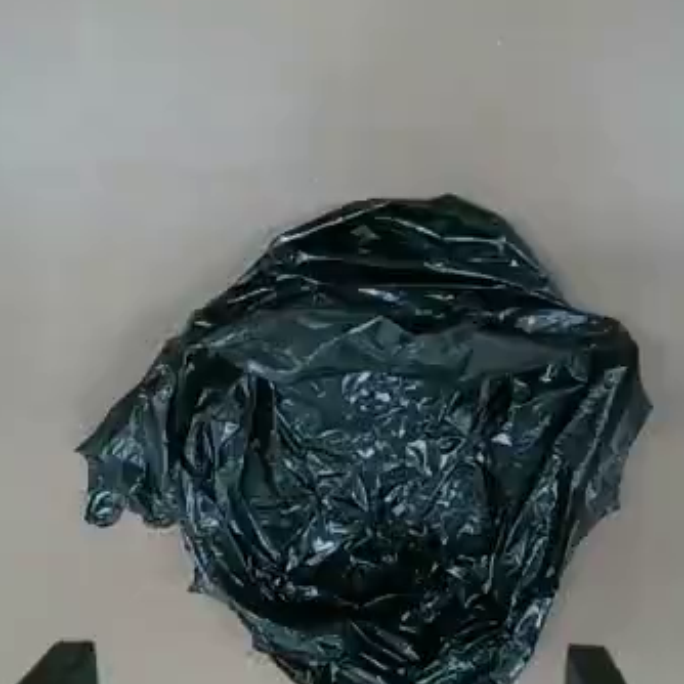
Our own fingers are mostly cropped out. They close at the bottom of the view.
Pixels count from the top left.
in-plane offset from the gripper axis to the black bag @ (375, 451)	1 mm to the left, then 44 mm down
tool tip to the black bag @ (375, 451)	444 mm
